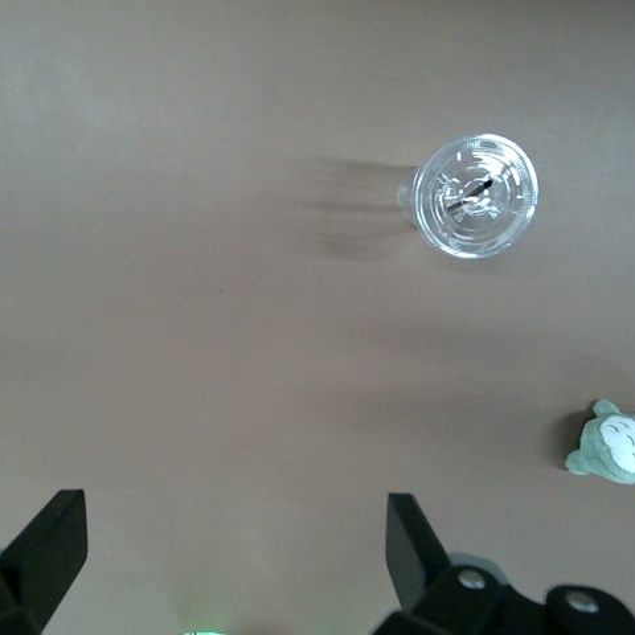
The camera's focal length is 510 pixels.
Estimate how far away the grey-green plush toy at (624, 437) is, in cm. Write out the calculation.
Real span ≈ 7.7 cm
Edges: (615, 481), (630, 414)
Span in the image = sqrt((630 - 615)^2 + (481 - 414)^2) = 69 px
Distance from the camera = focal length * real span / span in the image = 510 * 7.7 / 69 = 56.9 cm
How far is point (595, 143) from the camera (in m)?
0.535
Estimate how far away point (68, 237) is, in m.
0.555
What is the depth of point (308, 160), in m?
0.538
